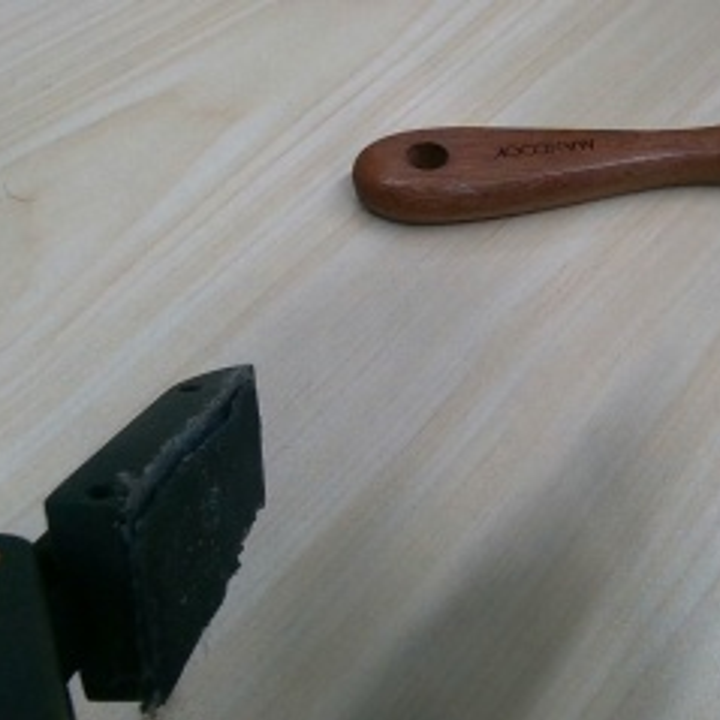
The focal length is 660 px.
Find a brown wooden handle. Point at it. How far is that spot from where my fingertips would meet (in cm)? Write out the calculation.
Where the fingertips would meet: at (513, 405), depth ≈ 11.4 cm
Brown wooden handle: at (438, 173), depth ≈ 15.2 cm
Forward = object depth - fingertip depth = 15.2 - 11.4 = 3.8 cm
Right of the fingertips ≈ -1.4 cm
Down from the fingertips ≈ -5.1 cm
Total distance = √(forward² + right² + down²) = √(3.8² + (-1.4)² + (-5.1)²) = 6.5 cm
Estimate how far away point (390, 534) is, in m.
0.13
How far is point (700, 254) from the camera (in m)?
0.17
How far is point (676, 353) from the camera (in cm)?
15.3
